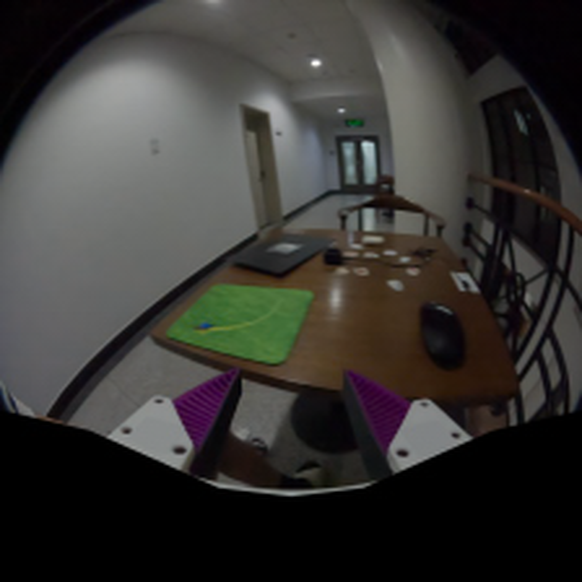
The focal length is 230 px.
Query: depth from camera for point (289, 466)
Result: It's roughly 0.739 meters from the lens.
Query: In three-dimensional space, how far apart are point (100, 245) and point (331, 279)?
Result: The distance is about 1.639 meters.
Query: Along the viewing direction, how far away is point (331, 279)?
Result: I'd estimate 0.536 meters.
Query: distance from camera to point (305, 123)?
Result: Point (305, 123) sits about 4.263 meters away.
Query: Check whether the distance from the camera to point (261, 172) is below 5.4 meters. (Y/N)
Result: Y
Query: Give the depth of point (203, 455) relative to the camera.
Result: 0.065 meters or so.
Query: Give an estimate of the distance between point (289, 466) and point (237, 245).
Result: Straight line: 2.596 meters.
